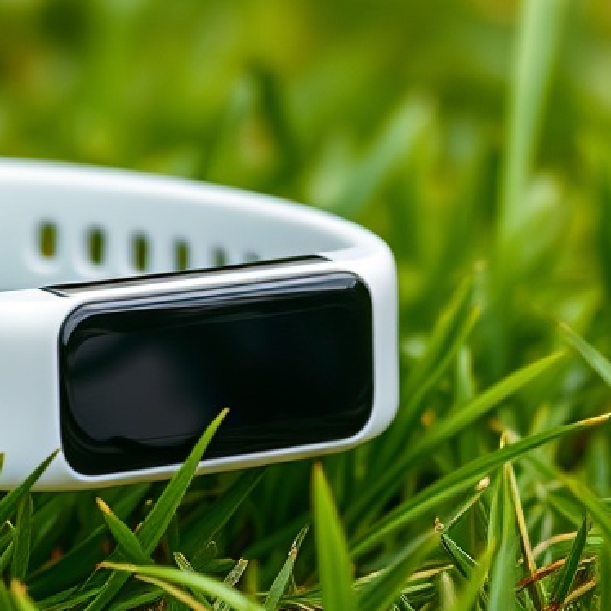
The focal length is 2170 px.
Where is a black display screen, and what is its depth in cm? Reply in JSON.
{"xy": [214, 371], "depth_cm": 17.4}
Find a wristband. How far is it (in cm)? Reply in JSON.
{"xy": [8, 314], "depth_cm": 17.0}
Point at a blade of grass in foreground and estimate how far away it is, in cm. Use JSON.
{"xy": [461, 482], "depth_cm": 18.5}
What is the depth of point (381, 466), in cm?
19.7
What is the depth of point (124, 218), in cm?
22.3
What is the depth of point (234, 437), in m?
0.176
